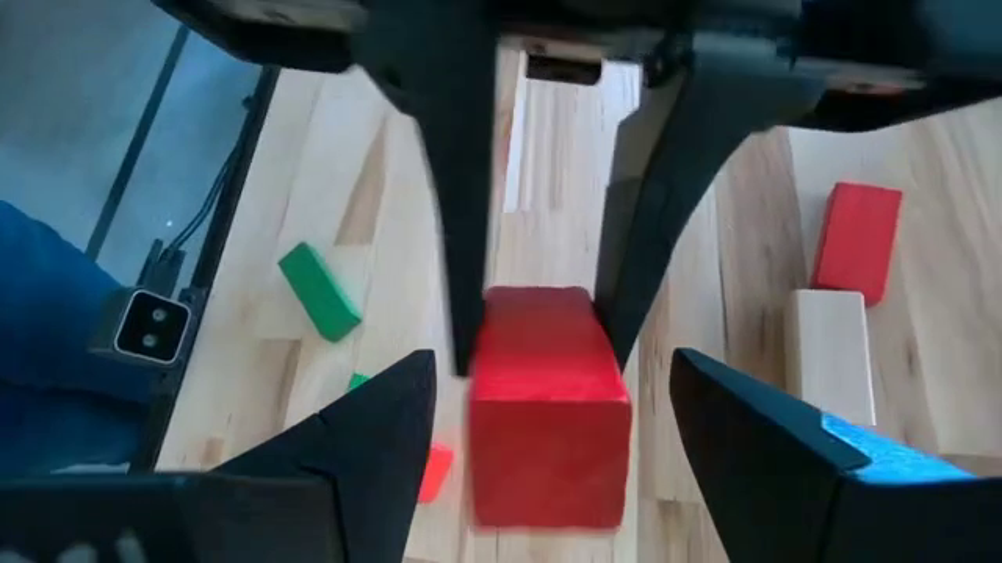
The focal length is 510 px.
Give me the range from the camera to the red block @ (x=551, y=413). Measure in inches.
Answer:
3.5in
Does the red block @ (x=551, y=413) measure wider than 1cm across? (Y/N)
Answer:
Y
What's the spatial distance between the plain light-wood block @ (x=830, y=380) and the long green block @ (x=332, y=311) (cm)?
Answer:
27.9cm
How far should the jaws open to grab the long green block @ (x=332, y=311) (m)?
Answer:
0.027m
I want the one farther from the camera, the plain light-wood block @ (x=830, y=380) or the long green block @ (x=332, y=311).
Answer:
the long green block
